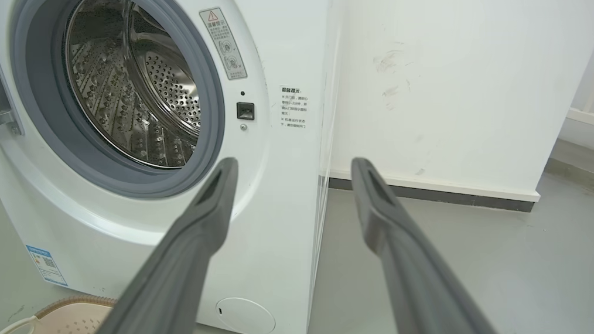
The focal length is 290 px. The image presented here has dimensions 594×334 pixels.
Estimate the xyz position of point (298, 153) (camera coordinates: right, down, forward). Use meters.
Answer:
(0.001, -0.017, 0.354)

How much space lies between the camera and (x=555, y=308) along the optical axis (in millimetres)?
674

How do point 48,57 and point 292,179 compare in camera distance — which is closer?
point 292,179

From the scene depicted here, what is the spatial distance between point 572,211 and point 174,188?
1275mm

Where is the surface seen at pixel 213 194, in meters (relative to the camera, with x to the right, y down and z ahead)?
(-0.028, 0.009, 0.095)

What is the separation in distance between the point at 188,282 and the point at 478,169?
42.28 inches

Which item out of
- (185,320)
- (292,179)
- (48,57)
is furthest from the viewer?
(48,57)

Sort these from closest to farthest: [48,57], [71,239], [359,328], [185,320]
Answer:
[185,320] < [48,57] < [71,239] < [359,328]

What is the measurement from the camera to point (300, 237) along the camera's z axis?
0.421m

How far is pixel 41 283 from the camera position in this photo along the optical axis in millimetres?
673

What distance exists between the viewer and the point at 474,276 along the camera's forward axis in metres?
0.756

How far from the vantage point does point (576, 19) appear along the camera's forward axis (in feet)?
2.338

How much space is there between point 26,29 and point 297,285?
545mm

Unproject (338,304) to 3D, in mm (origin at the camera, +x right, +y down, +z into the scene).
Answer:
(95, 313, 675)

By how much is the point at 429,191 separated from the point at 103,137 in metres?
0.968

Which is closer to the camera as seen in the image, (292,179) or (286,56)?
(286,56)

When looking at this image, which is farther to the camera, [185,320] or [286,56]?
[286,56]

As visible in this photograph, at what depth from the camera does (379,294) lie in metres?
0.701

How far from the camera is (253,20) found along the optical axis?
28.8 centimetres

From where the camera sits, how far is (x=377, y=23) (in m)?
0.806

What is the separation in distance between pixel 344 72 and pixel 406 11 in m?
0.235

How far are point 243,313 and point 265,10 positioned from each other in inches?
19.86

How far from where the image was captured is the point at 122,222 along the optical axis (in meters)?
0.509
